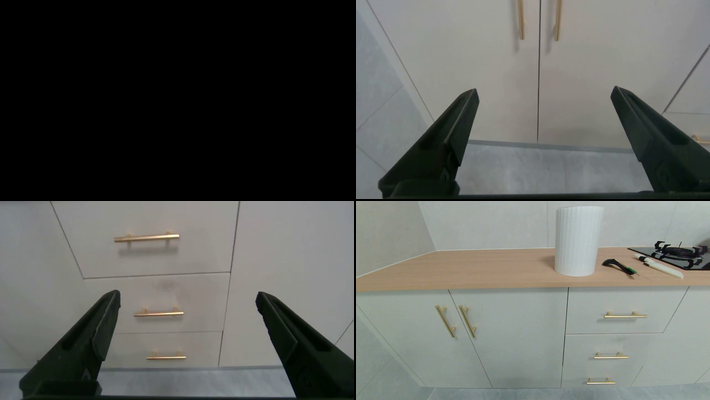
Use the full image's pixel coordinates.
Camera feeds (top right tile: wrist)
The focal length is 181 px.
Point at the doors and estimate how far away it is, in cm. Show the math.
Location: (604, 66)
Opposite edges: (540, 72), (687, 74)
Apparent size = √((687 − 540)² + (74 − 72)²) = 147 px
Physical size ≈ 38.1 cm
Distance from the camera = focal length × physical size ÷ apparent size = 181 × 38.1 ÷ 147 = 46.9 cm
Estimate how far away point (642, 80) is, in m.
0.483
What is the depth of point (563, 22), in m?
0.394
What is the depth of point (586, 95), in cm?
52.7
